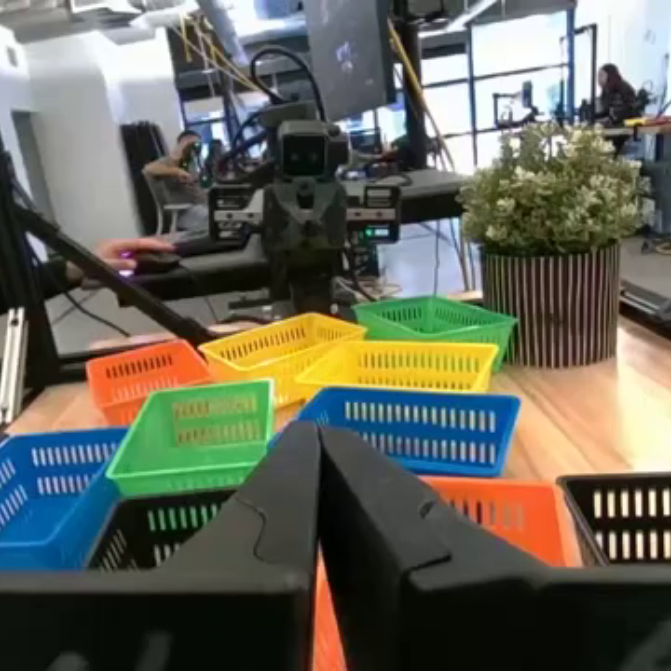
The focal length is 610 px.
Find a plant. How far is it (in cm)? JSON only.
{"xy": [548, 202], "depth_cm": 55.3}
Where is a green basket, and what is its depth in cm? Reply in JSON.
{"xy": [200, 435], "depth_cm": 55.1}
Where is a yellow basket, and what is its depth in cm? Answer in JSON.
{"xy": [278, 342], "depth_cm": 70.8}
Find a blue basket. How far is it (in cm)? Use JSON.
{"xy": [17, 519], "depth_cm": 48.2}
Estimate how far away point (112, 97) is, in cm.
425.7
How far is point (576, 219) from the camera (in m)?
0.542
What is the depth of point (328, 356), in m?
0.618
